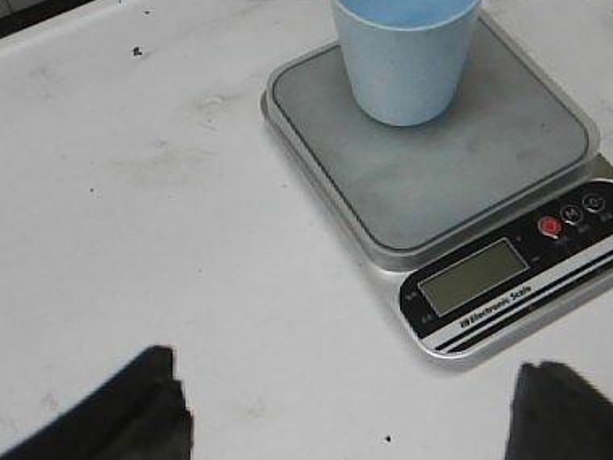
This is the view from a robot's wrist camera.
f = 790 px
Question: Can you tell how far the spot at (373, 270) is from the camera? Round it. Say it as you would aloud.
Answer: forty centimetres

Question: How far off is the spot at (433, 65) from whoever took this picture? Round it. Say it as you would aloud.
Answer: thirty-seven centimetres

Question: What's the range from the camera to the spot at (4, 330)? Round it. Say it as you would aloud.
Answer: forty-two centimetres

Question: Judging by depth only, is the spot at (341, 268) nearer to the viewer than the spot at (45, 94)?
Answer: yes

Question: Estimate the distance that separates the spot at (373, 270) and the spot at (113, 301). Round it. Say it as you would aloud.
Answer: fourteen centimetres

